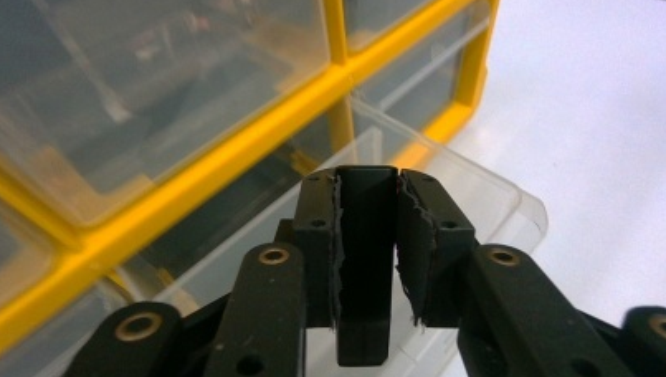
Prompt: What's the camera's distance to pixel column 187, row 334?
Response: 6.4 cm.

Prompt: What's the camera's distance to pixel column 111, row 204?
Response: 11.4 cm.

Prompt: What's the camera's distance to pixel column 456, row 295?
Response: 7.7 cm.

